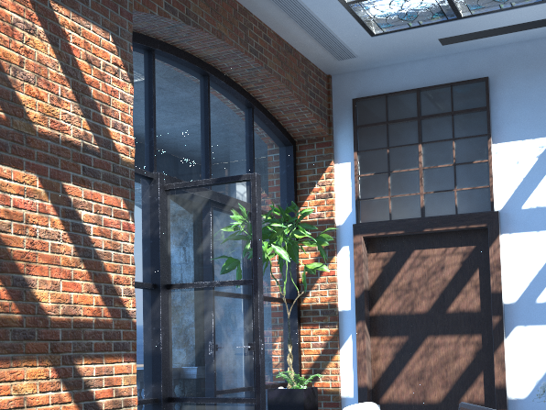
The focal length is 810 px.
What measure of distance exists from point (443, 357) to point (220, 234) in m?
3.00

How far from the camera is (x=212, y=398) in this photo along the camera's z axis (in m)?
5.69

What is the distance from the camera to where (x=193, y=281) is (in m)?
5.91

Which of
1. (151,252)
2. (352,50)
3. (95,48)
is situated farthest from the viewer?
(352,50)

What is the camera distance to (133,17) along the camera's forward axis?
5502 mm

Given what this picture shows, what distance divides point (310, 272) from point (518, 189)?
2066 millimetres

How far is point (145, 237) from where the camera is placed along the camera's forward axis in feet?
19.4

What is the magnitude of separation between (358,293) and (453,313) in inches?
36.1

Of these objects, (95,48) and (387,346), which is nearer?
(95,48)

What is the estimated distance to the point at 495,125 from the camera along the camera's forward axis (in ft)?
25.7

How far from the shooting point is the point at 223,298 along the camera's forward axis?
19.0 feet

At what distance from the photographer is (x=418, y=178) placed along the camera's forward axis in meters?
8.00

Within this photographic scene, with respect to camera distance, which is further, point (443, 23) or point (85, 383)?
point (443, 23)

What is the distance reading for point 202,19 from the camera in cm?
611

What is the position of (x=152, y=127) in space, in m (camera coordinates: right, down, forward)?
(-0.90, -0.57, 6.11)

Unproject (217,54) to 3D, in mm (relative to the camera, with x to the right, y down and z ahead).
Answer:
(-454, -1210, 6732)

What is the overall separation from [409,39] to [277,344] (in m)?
3.10

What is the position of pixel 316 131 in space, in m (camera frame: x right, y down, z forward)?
(0.44, -0.73, 8.36)

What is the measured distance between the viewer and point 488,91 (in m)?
7.82

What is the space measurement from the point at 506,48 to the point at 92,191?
15.7 feet

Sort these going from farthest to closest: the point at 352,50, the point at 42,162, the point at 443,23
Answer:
the point at 352,50 > the point at 443,23 > the point at 42,162

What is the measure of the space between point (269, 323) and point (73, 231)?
3.67 metres

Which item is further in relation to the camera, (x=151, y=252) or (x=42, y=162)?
(x=151, y=252)
